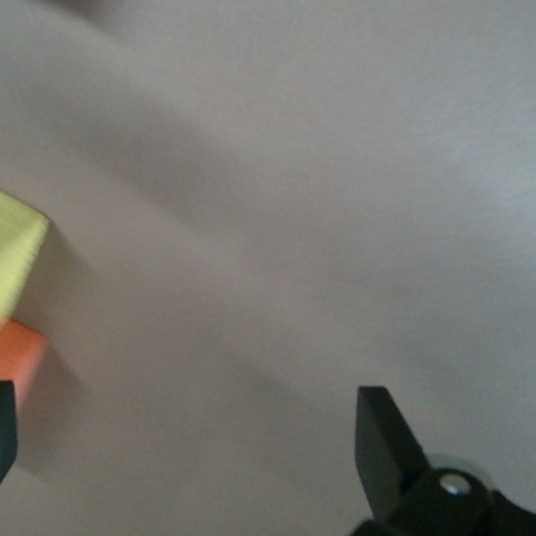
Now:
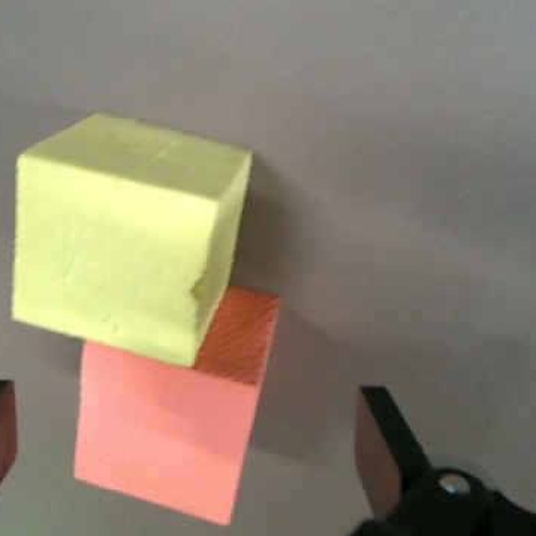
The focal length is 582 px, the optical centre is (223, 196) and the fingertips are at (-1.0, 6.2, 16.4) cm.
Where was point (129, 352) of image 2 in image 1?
out of view
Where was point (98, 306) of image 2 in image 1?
out of view
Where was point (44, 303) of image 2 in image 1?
out of view
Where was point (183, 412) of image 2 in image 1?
out of view
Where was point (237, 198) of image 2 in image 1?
[22, 253]
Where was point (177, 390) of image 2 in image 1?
out of view
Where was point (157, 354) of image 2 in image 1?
out of view
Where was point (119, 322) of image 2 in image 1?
out of view
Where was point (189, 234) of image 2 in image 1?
out of view
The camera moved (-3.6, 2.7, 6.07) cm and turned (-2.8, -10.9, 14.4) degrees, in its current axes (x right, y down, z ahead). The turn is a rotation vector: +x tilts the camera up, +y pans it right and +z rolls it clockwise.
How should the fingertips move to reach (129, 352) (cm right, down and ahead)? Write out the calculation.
Same point in image 1: out of view, so can't triangulate
Depth ≈ 19.0 cm
Right of the camera = (x − centre x) × depth ÷ focal length = (129 − 223) × 19.0 ÷ 582 = -3.1 cm
Down from the camera = (y − centre y) × depth ÷ focal length = (352 − 196) × 19.0 ÷ 582 = 5.1 cm
Offset = (right, down, depth) − fingertips = (-3.1, 5.1, 19.0) − (-1.0, 6.2, 16.4) = (-2.1, -1.1, 2.6) cm
Between the fingers? no
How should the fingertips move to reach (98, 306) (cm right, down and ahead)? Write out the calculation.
Same point in image 1: out of view, so can't triangulate
Depth ≈ 18.4 cm
Right of the camera = (x − centre x) × depth ÷ focal length = (98 − 223) × 18.4 ÷ 582 = -4.0 cm
Down from the camera = (y − centre y) × depth ÷ focal length = (306 − 196) × 18.4 ÷ 582 = 3.5 cm
Offset = (right, down, depth) − fingertips = (-4.0, 3.5, 18.4) − (-1.0, 6.2, 16.4) = (-3.0, -2.7, 2.0) cm
Between the fingers? no
